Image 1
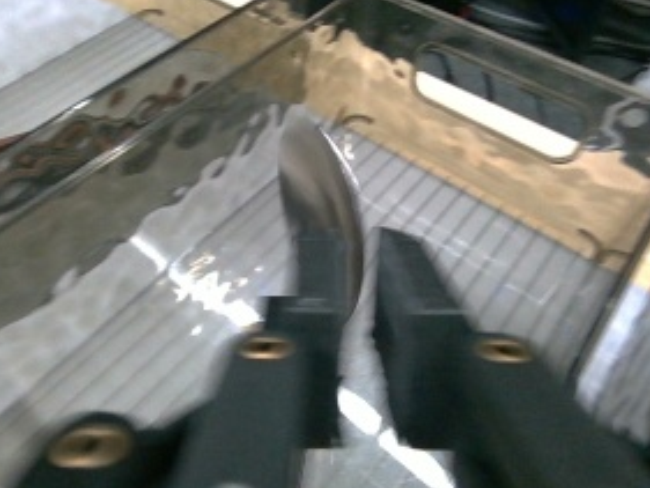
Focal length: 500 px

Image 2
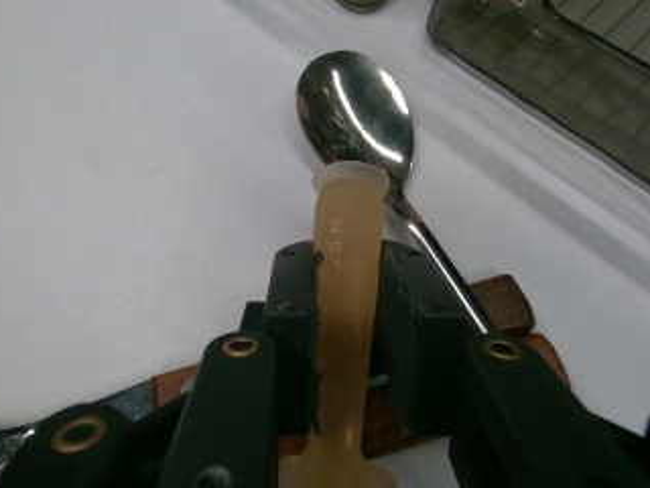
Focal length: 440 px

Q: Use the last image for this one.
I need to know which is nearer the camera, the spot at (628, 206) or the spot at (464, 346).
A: The spot at (464, 346).
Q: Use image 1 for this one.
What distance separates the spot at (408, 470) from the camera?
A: 17.5 centimeters.
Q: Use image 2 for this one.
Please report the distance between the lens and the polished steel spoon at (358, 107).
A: 13.2 centimeters.
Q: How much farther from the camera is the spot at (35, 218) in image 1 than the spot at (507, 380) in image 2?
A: 10.3 centimeters.
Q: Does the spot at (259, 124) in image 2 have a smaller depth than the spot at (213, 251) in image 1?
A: Yes.
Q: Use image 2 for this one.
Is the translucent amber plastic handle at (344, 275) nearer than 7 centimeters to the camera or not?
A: No.
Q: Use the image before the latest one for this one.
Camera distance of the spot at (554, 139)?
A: 21.8 centimeters.
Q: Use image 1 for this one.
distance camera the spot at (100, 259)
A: 20.1 centimeters.
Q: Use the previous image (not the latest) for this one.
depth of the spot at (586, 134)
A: 20.8 centimeters.
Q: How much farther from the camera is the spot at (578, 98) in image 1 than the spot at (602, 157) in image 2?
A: 5.9 centimeters.
